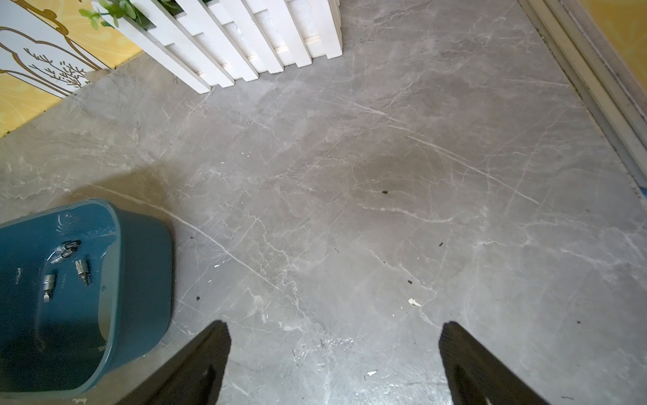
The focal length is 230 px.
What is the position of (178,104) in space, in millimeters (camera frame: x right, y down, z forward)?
(-218, -131, 324)

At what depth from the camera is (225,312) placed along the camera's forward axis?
244mm

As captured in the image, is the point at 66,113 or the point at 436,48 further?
the point at 66,113

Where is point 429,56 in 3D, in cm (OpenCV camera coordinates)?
(10.3, -14.3, 23.9)

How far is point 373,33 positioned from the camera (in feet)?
0.856

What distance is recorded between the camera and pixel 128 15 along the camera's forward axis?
0.212 metres

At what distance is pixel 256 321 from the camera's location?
9.19 inches

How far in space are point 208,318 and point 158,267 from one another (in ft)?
0.244

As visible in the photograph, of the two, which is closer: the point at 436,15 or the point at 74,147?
the point at 436,15

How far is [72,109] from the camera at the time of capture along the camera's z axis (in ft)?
1.270

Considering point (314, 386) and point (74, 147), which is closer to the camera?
point (314, 386)

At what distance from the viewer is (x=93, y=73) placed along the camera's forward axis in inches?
15.68

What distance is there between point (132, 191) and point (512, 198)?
445 millimetres

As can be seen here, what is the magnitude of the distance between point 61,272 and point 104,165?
0.484 ft

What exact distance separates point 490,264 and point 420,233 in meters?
0.059

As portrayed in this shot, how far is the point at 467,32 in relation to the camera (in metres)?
0.233

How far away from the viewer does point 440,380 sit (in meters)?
0.184

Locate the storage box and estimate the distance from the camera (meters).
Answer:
(140,273), 0.224 meters
